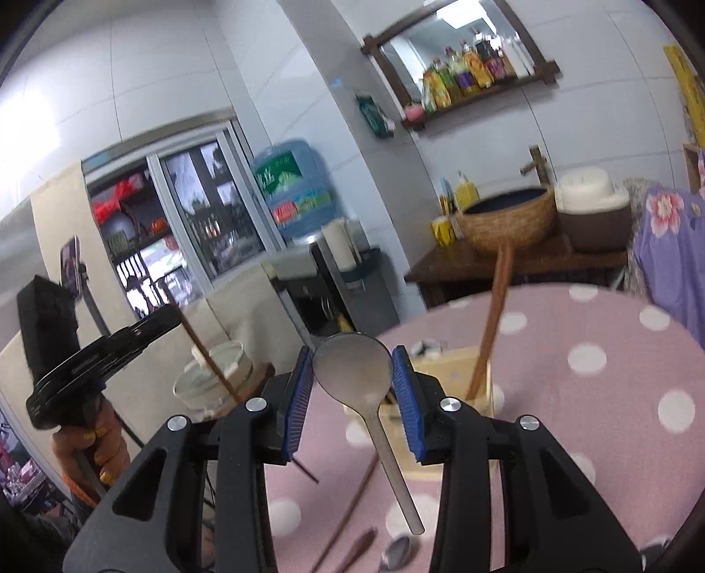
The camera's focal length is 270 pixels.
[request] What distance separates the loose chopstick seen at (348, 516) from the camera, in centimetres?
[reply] 25.6 cm
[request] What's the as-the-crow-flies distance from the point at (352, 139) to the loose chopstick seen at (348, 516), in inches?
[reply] 42.0 in
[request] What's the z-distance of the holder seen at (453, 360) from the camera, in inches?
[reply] 10.1 in
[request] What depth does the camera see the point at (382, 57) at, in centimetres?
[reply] 95.1 cm
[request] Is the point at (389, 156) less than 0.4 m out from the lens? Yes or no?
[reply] no
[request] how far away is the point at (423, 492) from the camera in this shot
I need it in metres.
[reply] 0.255 m
